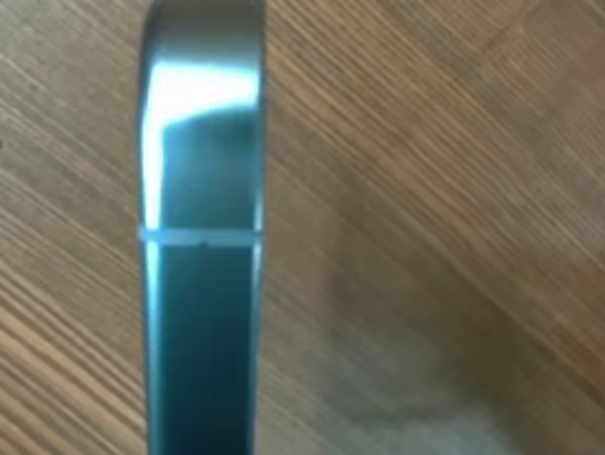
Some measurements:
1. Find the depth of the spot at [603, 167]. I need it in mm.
338 mm.
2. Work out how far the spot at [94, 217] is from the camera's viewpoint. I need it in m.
0.312 m.
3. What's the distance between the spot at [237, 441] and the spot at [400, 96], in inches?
10.3 in.
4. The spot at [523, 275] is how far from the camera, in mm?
346 mm.
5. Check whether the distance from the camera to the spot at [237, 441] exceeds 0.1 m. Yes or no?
No.
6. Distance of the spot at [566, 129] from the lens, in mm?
331 mm.
